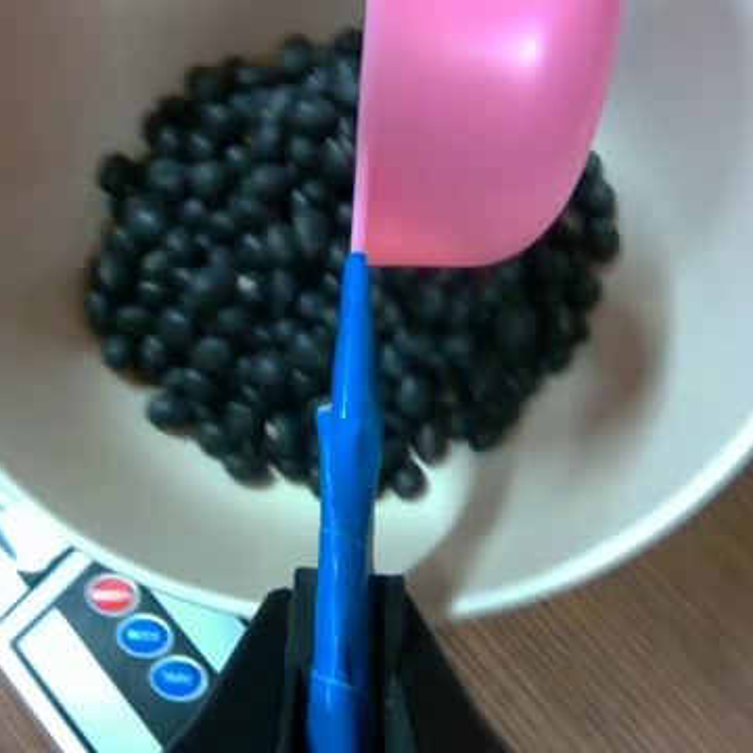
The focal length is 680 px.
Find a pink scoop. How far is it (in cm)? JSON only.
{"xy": [484, 70], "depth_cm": 8.7}
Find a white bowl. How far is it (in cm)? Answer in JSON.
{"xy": [32, 80], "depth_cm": 15.2}
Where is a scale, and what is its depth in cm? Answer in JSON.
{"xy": [111, 651], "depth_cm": 18.1}
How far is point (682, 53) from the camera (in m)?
0.13
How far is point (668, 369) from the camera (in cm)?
13.6
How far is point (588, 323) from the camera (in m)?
0.16
